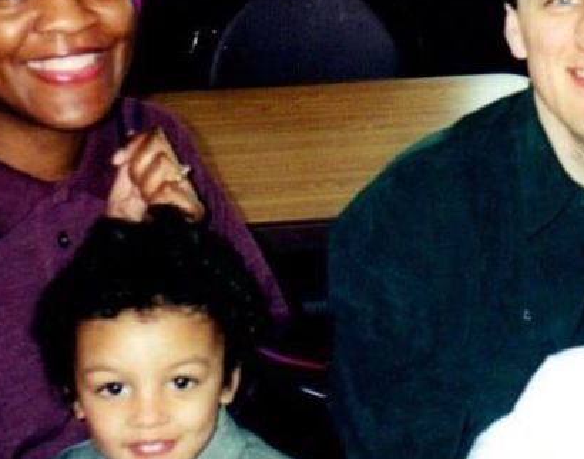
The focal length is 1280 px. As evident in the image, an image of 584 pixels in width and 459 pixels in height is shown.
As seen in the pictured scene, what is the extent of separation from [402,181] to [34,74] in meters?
0.40

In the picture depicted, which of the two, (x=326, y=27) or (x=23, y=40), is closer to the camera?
(x=23, y=40)

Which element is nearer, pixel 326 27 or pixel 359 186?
pixel 359 186

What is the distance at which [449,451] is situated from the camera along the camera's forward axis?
4.36 ft

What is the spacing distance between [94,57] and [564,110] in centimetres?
50

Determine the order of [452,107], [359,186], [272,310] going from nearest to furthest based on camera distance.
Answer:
[272,310] < [359,186] < [452,107]

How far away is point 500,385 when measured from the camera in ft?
4.44

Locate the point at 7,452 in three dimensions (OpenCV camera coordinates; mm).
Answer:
(-285, 224, 1307)

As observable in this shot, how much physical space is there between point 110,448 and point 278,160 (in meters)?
0.94

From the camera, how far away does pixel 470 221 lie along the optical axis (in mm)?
1355

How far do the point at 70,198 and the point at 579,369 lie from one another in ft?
1.85

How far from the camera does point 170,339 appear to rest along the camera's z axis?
123 centimetres

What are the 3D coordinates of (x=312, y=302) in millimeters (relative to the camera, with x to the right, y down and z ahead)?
(36, 126, 2204)

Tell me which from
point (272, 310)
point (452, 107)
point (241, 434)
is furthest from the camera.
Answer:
point (452, 107)

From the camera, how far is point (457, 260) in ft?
4.42

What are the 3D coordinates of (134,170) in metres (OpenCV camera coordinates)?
(-0.17, -0.07, 1.41)

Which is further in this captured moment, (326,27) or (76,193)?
(326,27)

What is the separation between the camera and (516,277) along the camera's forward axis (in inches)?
53.1

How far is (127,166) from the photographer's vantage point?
56.0 inches

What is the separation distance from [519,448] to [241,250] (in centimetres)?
47

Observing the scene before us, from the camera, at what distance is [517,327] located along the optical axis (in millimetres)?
1352

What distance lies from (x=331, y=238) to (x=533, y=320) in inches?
9.4

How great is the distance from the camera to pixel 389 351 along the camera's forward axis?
1346mm
